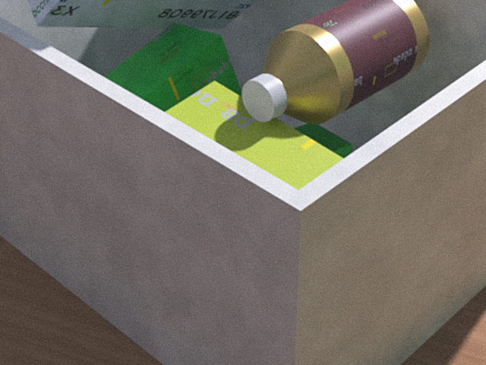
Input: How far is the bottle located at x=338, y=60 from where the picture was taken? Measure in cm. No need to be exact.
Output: 65
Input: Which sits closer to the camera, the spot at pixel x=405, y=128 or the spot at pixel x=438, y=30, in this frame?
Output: spot at pixel x=405, y=128
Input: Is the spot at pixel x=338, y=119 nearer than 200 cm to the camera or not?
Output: yes
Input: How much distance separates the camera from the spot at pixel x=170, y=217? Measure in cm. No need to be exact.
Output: 60
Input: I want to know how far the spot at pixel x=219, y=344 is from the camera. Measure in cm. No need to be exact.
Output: 63
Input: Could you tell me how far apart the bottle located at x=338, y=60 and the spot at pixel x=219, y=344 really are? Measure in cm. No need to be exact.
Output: 20
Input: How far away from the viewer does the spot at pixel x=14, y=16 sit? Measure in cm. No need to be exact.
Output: 80
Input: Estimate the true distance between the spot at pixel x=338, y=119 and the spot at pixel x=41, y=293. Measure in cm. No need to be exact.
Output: 31
